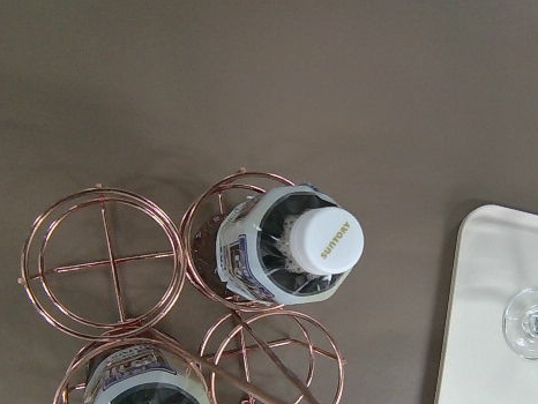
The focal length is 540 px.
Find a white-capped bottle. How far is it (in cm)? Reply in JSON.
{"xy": [290, 244], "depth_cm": 24.2}
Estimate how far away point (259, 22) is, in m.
0.45
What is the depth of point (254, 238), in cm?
26.9
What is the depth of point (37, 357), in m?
0.40
